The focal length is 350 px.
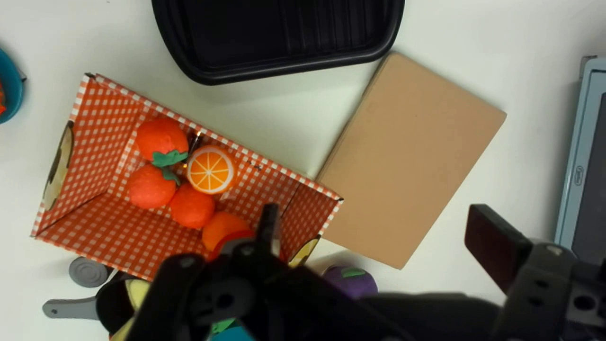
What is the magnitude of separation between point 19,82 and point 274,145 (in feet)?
0.935

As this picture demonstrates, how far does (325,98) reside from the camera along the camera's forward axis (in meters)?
0.417

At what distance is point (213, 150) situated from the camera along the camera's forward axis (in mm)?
390

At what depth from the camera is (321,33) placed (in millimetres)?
392

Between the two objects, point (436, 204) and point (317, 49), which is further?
point (436, 204)

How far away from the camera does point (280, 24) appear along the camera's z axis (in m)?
0.386

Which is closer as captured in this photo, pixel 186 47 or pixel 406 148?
pixel 186 47

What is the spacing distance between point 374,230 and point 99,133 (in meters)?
0.345

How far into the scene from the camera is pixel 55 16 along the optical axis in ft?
1.204

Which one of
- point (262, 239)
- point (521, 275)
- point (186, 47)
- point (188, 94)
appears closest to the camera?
point (521, 275)

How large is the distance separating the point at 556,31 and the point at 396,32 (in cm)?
20.0

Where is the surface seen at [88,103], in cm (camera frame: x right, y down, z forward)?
(-19.4, -6.2, 31.3)

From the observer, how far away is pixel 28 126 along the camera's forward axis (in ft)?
1.316

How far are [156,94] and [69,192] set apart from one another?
138 mm

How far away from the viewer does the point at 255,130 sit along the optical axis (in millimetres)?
422

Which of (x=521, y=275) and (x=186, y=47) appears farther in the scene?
(x=186, y=47)

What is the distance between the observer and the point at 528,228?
1.674 ft

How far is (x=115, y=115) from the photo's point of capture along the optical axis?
14.10 inches

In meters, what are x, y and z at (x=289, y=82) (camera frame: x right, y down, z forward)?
(-0.016, -0.105, 0.407)

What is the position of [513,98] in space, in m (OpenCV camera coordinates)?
(0.264, -0.093, 0.437)

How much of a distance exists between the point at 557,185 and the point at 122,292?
0.592 m

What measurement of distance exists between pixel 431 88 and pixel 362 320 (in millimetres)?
390

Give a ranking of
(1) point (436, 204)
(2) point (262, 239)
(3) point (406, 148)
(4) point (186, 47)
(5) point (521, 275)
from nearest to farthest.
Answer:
(5) point (521, 275) → (2) point (262, 239) → (4) point (186, 47) → (3) point (406, 148) → (1) point (436, 204)
